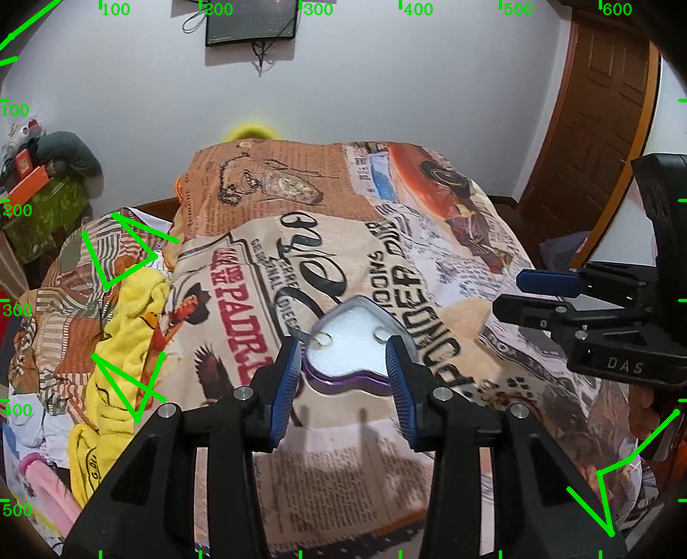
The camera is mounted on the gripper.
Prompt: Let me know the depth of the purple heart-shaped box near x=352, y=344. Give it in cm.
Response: 23.7 cm

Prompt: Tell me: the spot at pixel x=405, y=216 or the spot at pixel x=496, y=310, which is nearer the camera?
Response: The spot at pixel x=496, y=310

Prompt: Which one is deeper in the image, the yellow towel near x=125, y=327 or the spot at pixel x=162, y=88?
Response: The spot at pixel x=162, y=88

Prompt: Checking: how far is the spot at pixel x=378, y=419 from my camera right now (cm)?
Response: 20.2 cm

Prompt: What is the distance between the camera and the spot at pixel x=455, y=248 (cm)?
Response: 44.7 cm

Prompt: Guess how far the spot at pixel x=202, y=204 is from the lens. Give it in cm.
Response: 42.2 cm

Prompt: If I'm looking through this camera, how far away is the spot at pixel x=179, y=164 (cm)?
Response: 107.6 cm

